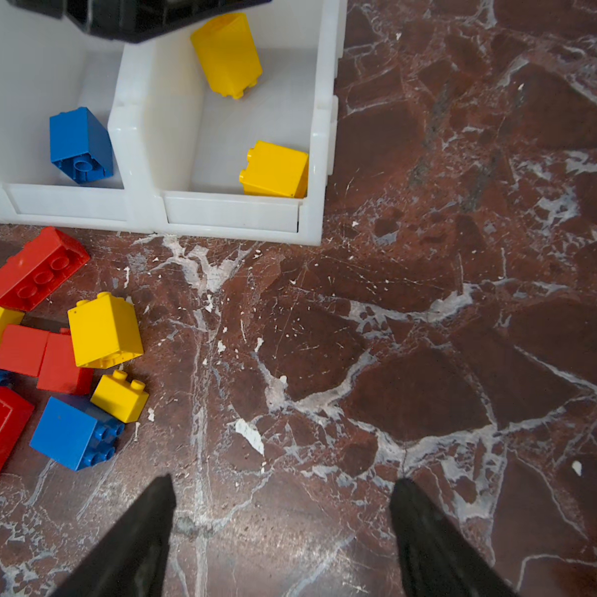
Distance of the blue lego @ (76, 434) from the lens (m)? ~0.217 m
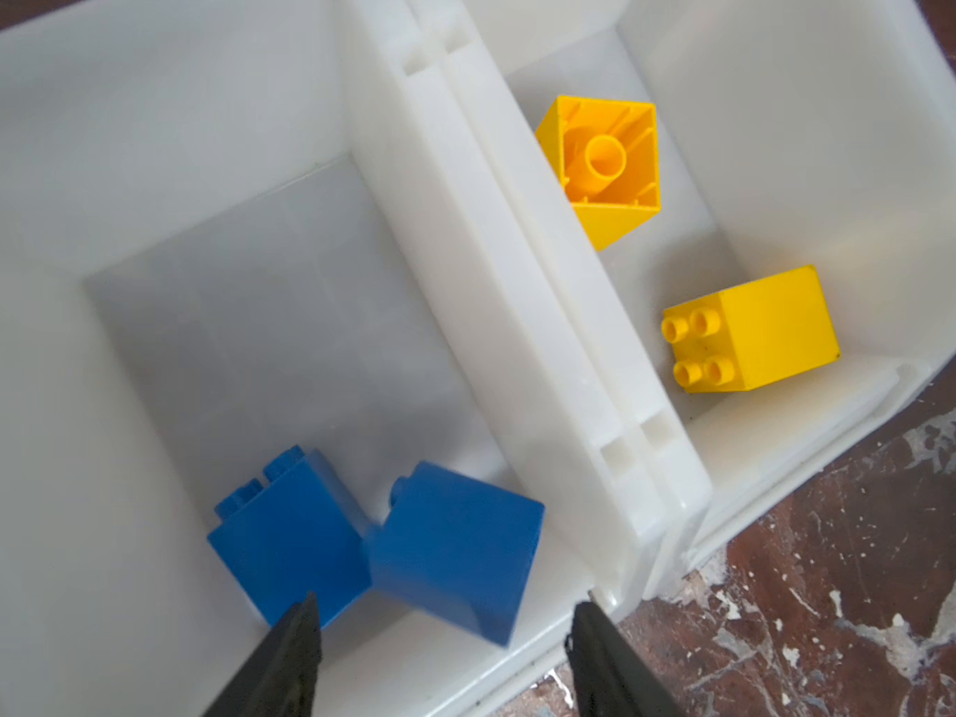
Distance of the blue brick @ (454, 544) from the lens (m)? ~0.119 m
